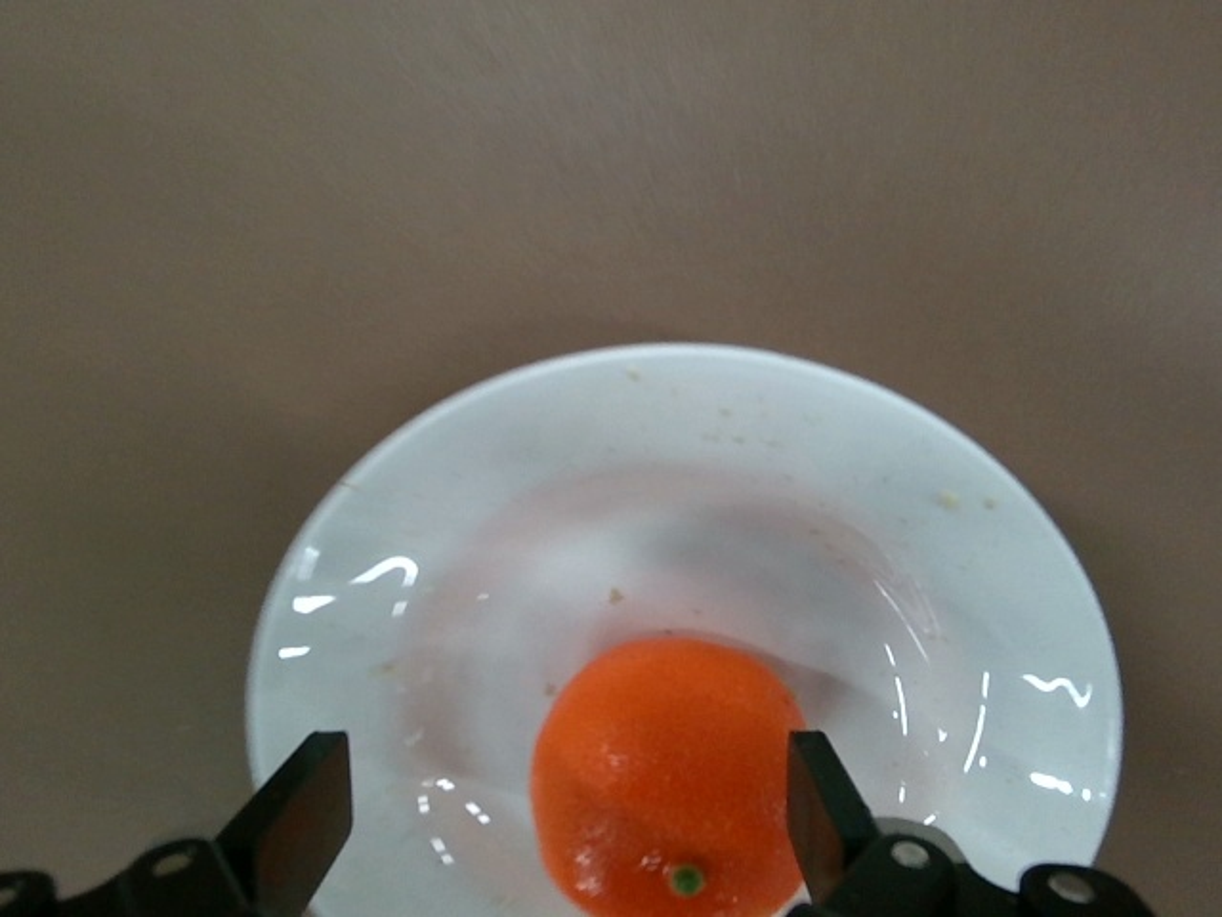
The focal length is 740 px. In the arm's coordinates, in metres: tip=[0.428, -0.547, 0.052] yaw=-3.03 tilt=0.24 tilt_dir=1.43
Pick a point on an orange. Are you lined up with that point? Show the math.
Orange: pixel (659, 749)
Spot straight below the gripper: (575, 719)
Error right in the image ≈ 0.020 m
Error up in the image ≈ -0.001 m
Image right, in the arm's axes = (cos(yaw), sin(yaw)) = (cos(-3.03), sin(-3.03)) = (-0.994, -0.111)
Image up, in the arm's axes = (-sin(yaw), cos(yaw)) = (0.111, -0.994)
Move = error right × image right + error up × image up = 0.020 × (-0.994, -0.111) + (-0.001) × (0.111, -0.994) = (-0.020, -0.001) m
Target = tip + move = (0.428, -0.547) + (-0.020, -0.001) = (0.408, -0.548) m
Distance to move = √((-0.020)² + (-0.001)²) = 0.02002 m
Lined up (within 0.02 m)? 0.02002 ≥ 0.02, so no
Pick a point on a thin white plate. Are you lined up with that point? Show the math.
Thin white plate: pixel (760, 501)
Spot straight below the gripper: (575, 719)
Error right in the image ≈ 0.046 m
Error up in the image ≈ 0.041 m
Image right, in the arm's axes = (cos(yaw), sin(yaw)) = (cos(-3.03), sin(-3.03)) = (-0.994, -0.111)
Image up, in the arm's axes = (-sin(yaw), cos(yaw)) = (0.111, -0.994)
Move = error right × image right + error up × image up = 0.046 × (-0.994, -0.111) + 0.041 × (0.111, -0.994) = (-0.041, -0.046) m
Target = tip + move = (0.428, -0.547) + (-0.041, -0.046) = (0.387, -0.593) m
Distance to move = √((-0.041)² + (-0.046)²) = 0.062 m
Lined up (within 0.02 m)? 0.062 ≥ 0.02, so no
